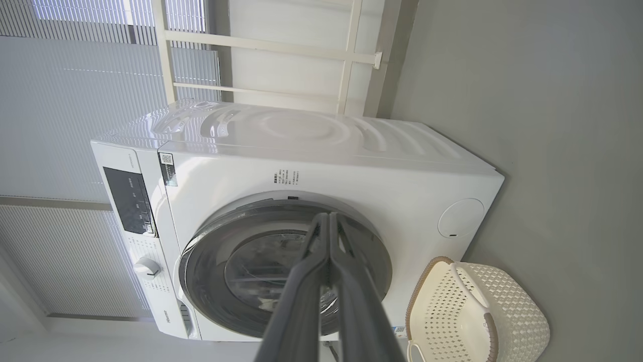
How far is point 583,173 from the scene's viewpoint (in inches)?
14.02

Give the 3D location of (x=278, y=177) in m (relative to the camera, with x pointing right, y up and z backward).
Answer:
(-0.074, 0.006, -0.437)

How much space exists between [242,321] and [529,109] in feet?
2.456

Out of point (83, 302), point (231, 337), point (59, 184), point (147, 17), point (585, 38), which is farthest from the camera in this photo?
point (83, 302)

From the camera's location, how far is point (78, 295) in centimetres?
161.5

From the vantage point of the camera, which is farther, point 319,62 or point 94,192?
point 94,192

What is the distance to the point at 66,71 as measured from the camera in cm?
100.8

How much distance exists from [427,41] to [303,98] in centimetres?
55.5

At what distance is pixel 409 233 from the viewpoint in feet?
1.754

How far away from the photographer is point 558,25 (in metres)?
0.395

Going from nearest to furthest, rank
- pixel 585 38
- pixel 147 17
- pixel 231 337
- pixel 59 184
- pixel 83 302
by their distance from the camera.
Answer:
pixel 585 38
pixel 231 337
pixel 147 17
pixel 59 184
pixel 83 302

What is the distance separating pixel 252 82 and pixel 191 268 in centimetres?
87.9

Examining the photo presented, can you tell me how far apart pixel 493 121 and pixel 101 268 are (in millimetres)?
2110

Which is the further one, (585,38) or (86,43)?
(86,43)

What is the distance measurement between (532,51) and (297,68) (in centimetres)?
85.4

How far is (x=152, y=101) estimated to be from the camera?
1105 mm

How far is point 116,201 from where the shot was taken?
1.431 ft

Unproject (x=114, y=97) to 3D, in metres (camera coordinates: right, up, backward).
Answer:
(-0.927, 0.378, -1.078)

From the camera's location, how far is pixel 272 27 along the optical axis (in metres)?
1.003

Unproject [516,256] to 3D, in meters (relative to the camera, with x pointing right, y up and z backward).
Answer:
(0.379, -0.145, -0.465)

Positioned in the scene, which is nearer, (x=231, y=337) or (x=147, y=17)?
(x=231, y=337)

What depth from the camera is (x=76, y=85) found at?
103.8 cm

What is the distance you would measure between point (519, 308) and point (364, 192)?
0.968 ft
